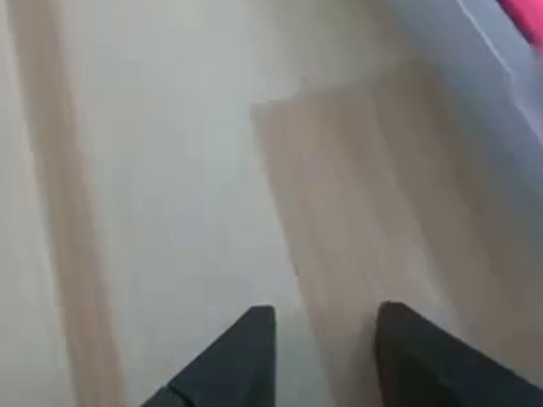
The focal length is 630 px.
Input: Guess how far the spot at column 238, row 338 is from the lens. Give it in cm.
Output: about 9.0 centimetres
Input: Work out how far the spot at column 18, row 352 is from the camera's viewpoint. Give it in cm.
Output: about 11.4 centimetres
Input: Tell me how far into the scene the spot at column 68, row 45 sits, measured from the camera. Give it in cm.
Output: about 13.2 centimetres
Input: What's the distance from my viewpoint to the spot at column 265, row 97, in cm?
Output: about 12.9 centimetres
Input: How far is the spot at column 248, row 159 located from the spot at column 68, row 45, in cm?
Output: about 4.5 centimetres
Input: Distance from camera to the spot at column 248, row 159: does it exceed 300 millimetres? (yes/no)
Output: no
